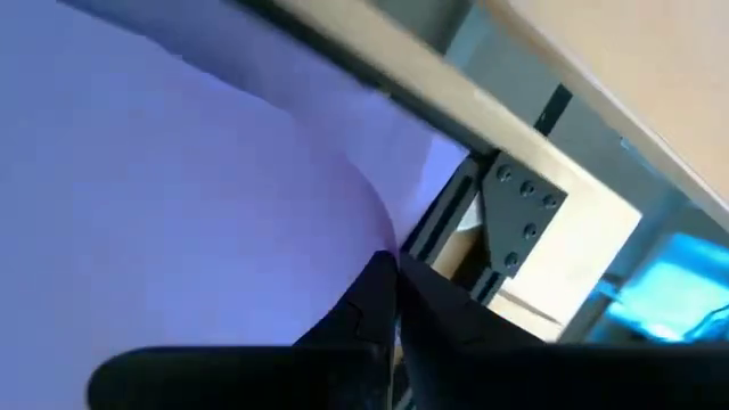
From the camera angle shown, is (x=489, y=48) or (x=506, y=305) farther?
(x=506, y=305)

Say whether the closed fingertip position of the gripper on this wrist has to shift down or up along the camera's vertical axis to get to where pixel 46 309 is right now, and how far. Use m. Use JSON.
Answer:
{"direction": "down", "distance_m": 0.029}

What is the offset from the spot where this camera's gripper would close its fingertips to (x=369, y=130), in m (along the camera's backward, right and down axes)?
(-0.063, -0.007, -0.054)

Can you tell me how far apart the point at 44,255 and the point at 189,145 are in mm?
81

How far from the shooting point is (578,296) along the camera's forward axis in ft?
0.953

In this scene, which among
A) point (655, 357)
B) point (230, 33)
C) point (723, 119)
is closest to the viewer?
point (655, 357)

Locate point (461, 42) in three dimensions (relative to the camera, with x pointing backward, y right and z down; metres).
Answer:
(-0.188, 0.051, -0.083)

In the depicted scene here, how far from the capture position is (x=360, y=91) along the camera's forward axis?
164 millimetres

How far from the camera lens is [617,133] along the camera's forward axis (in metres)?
0.247

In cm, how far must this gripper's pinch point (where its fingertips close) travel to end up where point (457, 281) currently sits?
13.4

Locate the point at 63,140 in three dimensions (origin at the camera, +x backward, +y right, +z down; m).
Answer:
(-0.144, -0.117, -0.026)

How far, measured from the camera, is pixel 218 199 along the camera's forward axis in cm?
16.4

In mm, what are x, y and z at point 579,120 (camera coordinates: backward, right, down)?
(-232, 137, -54)

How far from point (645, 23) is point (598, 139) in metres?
0.073

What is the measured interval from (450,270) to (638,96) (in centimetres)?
14.8

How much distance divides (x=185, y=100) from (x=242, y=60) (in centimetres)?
2.8

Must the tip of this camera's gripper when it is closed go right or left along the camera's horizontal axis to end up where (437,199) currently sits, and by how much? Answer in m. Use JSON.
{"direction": "right", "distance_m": 0.029}

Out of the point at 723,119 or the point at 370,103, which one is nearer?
the point at 370,103

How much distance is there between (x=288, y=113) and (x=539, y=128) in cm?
15.2

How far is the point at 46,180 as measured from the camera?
0.486 feet

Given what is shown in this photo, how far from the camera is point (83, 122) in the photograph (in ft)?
0.468

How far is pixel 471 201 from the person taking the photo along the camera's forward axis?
0.199 metres

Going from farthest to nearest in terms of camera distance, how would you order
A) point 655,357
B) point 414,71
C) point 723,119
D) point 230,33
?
point 723,119 > point 414,71 > point 230,33 > point 655,357

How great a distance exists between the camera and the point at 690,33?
0.208 meters

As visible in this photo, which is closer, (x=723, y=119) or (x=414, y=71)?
(x=414, y=71)

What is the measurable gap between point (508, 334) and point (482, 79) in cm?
16.8

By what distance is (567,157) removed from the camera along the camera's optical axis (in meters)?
0.239
